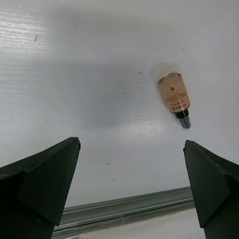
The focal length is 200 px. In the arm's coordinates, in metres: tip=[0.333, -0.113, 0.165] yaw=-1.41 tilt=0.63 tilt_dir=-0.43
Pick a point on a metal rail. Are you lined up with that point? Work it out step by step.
Metal rail: pixel (128, 206)
Spot straight below the gripper: (95, 96)
Offset right in the image ≈ 0.051 m
Offset up in the image ≈ -0.237 m
Image right, in the arm's axes = (cos(yaw), sin(yaw)) = (cos(-1.41), sin(-1.41)) = (0.160, -0.987)
Image up, in the arm's axes = (-sin(yaw), cos(yaw)) = (0.987, 0.160)
Move = offset right × image right + offset up × image up = 0.051 × (0.160, -0.987) + (-0.237) × (0.987, 0.160) = (-0.226, -0.088) m
Goal = tip + move = (0.333, -0.113) + (-0.226, -0.088) = (0.107, -0.201) m
Distance to move = √((-0.226)² + (-0.088)²) = 0.243 m
Lined up (within 0.02 m)? 0.243 ≥ 0.02, so no
